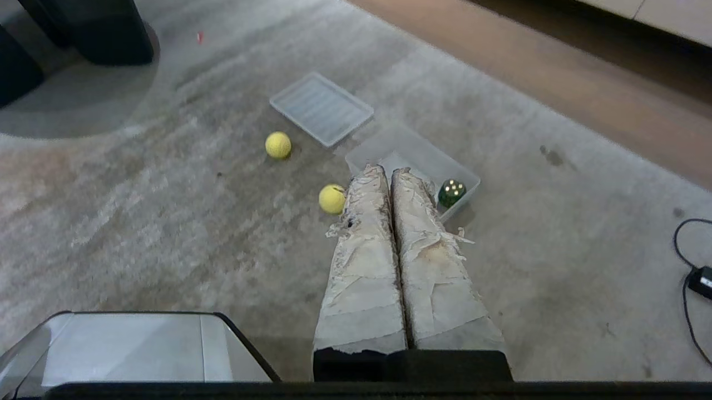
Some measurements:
* **which nearer pixel 692,294 vs pixel 340,45:** pixel 692,294
* **the dark green die at 452,192 distance from lens:** 80.0 cm
* **sensor-to-pixel 189,140 distance:** 100.0 cm
* **more remote of pixel 85,65 and pixel 461,199:** pixel 85,65
